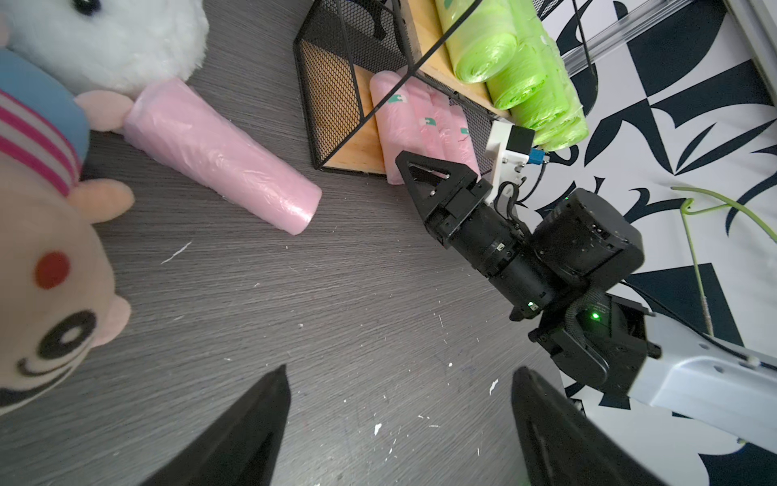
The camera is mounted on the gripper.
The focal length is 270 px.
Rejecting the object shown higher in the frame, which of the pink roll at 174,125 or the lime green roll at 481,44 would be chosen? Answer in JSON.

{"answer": "the pink roll"}

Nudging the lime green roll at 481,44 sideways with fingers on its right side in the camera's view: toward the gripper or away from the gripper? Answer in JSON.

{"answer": "toward the gripper"}

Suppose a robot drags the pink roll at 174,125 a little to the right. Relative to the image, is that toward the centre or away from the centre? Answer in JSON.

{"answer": "toward the centre"}

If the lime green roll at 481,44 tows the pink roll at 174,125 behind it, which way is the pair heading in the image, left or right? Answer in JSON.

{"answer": "right"}

